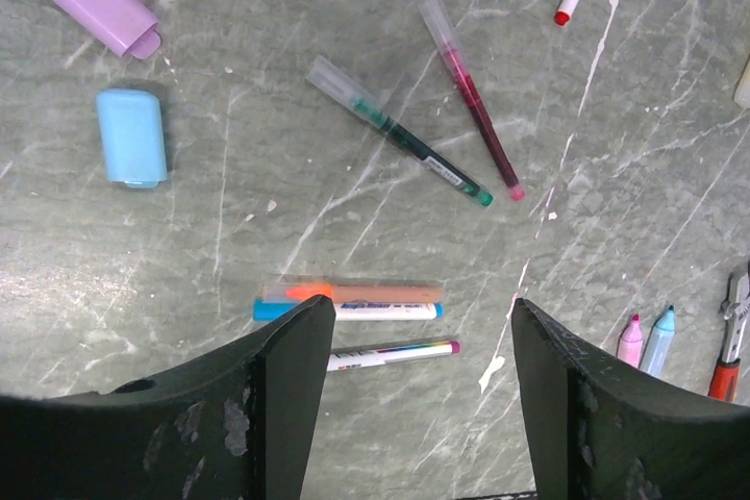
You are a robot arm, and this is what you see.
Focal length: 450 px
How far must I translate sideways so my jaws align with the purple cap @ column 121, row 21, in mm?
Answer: 129mm left.
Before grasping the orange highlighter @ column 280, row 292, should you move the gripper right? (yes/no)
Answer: No.
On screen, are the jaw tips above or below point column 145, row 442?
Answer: Above.
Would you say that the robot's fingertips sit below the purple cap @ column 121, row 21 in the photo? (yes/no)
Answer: Yes.
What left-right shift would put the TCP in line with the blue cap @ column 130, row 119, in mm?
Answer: 132mm left.
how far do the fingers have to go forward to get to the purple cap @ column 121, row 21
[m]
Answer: ~0.111m.
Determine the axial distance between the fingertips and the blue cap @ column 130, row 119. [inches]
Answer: ~3.5in.
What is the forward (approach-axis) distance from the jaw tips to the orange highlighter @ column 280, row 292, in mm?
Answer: ~64mm.
